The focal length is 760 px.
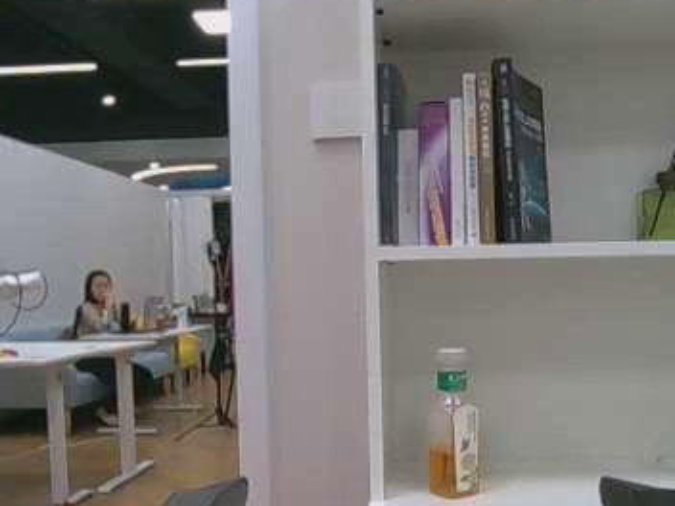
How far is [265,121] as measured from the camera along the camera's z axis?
50.41 inches

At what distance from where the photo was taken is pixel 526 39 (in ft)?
3.831

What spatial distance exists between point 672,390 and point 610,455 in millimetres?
144

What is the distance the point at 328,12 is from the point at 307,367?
0.584 m

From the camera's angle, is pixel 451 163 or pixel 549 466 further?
pixel 549 466

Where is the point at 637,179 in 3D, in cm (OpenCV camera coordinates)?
(47.9, -11.7, 118.8)

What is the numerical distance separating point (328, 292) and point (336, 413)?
0.202 metres

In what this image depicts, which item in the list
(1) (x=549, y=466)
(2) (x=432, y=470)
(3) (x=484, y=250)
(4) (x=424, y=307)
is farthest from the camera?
(4) (x=424, y=307)

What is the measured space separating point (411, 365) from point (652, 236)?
432mm

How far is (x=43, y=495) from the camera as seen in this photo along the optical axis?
3.769 metres

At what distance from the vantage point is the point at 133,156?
6.844m

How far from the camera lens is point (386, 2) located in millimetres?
1034

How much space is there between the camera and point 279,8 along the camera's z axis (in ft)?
4.213

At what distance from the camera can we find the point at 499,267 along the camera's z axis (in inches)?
42.70

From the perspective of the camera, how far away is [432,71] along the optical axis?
4.052 ft

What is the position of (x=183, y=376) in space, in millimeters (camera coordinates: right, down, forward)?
(-1395, 1139, 6894)

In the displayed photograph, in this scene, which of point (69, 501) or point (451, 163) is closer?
point (451, 163)

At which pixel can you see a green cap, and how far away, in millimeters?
(451, 380), 1007 millimeters
